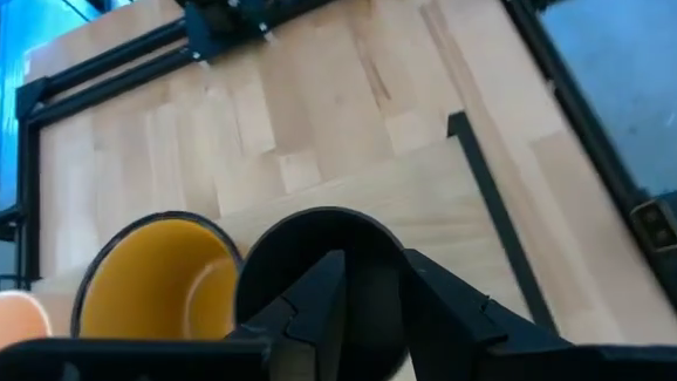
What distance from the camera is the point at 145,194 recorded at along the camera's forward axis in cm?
54.9

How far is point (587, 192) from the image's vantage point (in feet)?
1.303

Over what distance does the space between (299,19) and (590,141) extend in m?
0.427

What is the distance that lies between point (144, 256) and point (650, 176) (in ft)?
1.745

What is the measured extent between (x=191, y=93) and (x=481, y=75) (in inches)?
16.59

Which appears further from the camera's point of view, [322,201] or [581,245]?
[581,245]

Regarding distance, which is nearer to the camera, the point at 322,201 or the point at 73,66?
the point at 322,201

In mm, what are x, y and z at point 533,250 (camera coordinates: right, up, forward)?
(204, -63, 392)

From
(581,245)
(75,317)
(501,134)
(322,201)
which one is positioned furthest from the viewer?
(501,134)

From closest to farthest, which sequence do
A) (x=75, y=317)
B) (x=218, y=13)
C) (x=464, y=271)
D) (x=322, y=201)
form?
(x=75, y=317) → (x=464, y=271) → (x=322, y=201) → (x=218, y=13)

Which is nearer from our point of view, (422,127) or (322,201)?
(322,201)

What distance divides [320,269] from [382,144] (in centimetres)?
39.9

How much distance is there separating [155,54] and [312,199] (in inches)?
19.14

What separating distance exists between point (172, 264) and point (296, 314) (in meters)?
0.221

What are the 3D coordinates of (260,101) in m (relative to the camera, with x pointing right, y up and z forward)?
(-0.112, 0.128, 0.549)

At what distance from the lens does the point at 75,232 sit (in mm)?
558

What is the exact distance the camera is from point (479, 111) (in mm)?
458

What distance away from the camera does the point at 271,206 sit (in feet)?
1.070

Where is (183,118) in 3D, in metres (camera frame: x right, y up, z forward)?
(-0.235, 0.108, 0.576)

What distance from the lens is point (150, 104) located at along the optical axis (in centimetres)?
60.2

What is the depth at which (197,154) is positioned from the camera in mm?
547

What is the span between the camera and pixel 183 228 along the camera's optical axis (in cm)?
24.1

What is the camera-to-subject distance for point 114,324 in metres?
0.221
